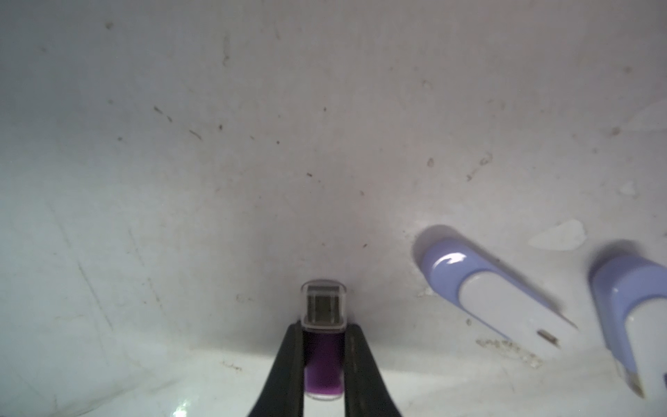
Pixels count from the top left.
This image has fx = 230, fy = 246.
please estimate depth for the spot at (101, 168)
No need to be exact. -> 0.08 metres.
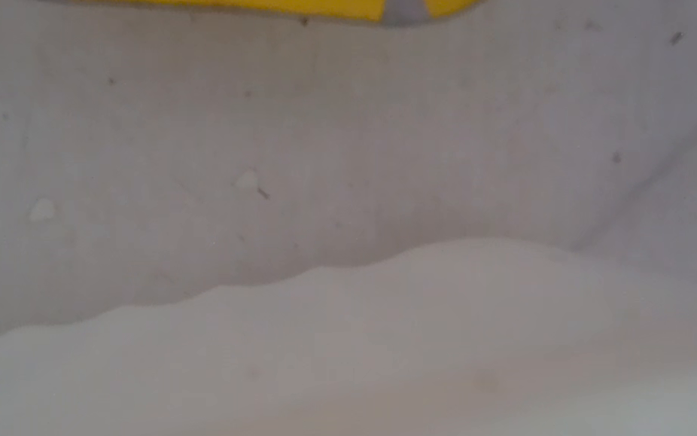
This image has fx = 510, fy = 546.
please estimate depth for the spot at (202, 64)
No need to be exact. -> 0.08 metres.
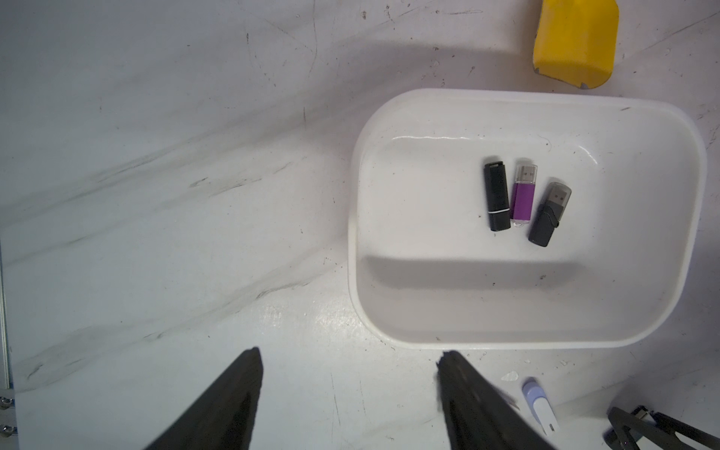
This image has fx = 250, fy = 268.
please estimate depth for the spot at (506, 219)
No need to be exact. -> 0.23 metres.
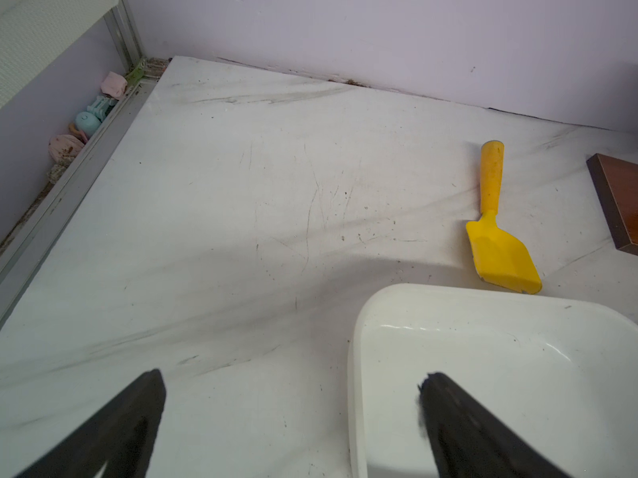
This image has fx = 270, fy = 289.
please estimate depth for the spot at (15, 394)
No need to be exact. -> 0.19 metres.
